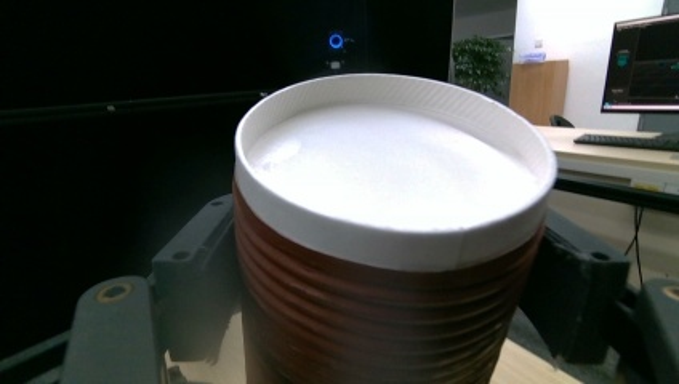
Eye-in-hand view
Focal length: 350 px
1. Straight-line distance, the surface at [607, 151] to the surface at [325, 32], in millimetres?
1196 millimetres
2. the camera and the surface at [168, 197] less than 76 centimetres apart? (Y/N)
N
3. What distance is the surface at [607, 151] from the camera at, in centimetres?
128.3 centimetres
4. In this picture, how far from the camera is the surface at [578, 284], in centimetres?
7.0 centimetres
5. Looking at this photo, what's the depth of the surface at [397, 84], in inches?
3.9 inches
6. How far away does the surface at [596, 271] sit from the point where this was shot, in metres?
0.067 metres
